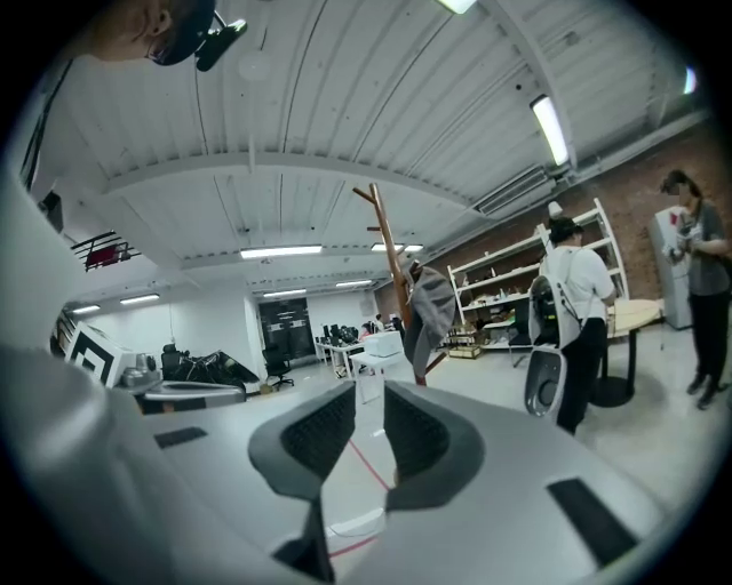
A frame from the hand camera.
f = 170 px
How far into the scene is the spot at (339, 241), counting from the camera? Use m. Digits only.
3.34

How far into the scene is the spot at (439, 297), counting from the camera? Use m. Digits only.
0.41

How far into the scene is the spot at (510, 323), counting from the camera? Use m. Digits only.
2.46

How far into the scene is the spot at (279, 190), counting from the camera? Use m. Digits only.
1.71

